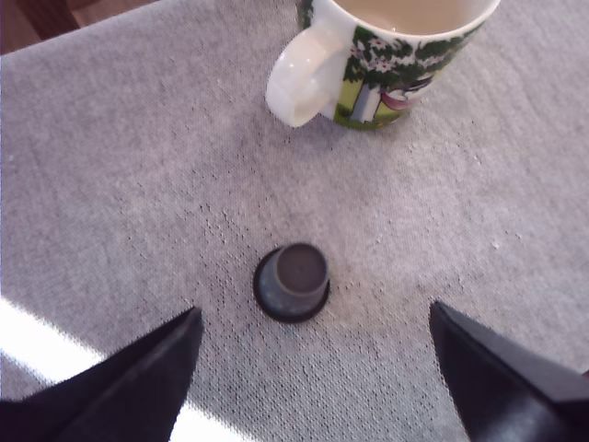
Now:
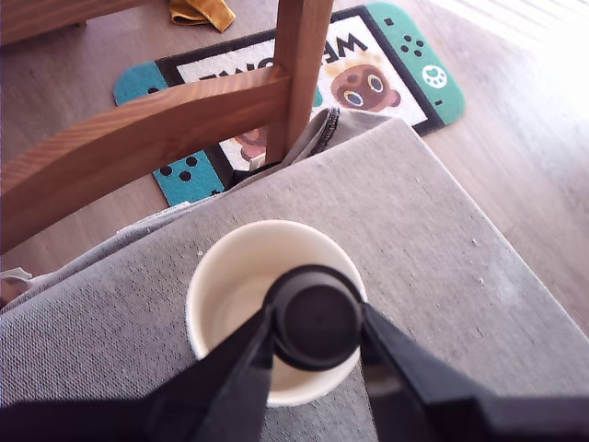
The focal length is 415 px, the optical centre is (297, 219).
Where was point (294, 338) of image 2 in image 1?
moved
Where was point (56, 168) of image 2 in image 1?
out of view
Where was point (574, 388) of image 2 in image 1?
out of view
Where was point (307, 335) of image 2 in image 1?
moved
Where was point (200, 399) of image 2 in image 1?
on the gripper
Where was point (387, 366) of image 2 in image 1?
on the gripper
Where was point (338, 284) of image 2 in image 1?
moved
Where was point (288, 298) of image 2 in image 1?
moved
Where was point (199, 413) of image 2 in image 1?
on the gripper
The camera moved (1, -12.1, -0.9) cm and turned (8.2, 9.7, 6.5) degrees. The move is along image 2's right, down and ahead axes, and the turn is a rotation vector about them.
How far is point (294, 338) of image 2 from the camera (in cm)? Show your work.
Same point in image 1: it moved, so can't triangulate
Depth ≈ 11.2 cm
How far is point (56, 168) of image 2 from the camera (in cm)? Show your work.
Same point in image 1: out of view, so can't triangulate
Depth ≈ 27.8 cm
